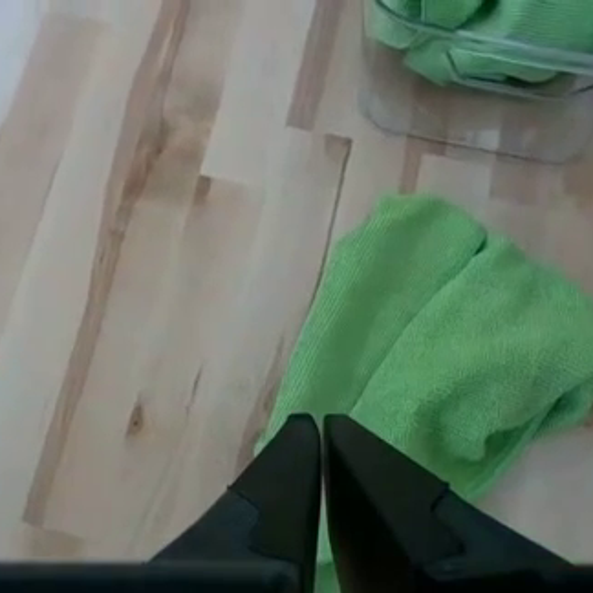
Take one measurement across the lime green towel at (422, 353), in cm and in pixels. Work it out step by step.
Real span: about 15.2 cm
Endpoints: (311, 309), (579, 417)
Span in pixels = sqrt((579 - 311)^2 + (417 - 309)^2) = 289 px
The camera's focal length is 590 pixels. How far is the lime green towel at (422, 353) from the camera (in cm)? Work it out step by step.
Depth = focal length * real span / span in pixels = 590 * 15.2 / 289 = 31.0 cm
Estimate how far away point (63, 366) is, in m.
0.343
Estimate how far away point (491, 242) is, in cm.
32.4
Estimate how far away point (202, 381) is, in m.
0.339
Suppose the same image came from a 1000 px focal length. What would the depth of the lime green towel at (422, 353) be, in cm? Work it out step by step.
Depth = focal length * real span / span in pixels = 1000 * 15.2 / 289 = 52.6 cm
